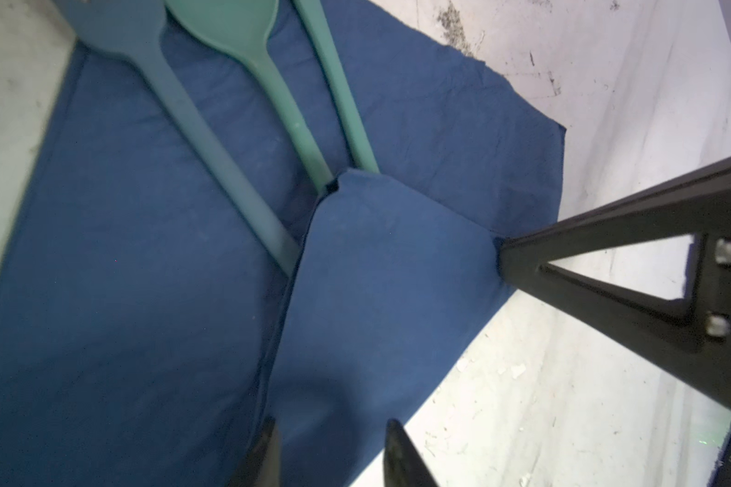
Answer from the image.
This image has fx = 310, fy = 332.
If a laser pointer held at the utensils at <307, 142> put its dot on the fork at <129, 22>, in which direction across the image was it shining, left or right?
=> Left.
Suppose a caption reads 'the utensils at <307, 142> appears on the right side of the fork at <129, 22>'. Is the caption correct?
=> Yes.
